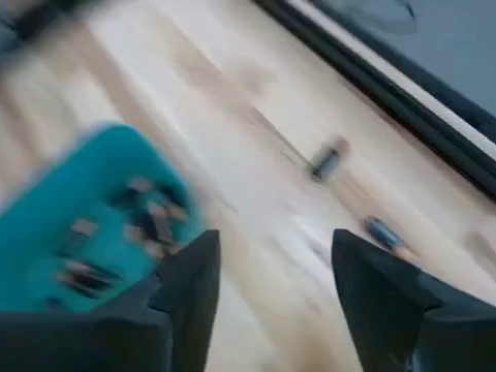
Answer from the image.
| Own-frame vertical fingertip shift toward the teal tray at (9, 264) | down |
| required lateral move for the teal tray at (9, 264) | left |
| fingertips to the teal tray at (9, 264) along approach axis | 7 inches |
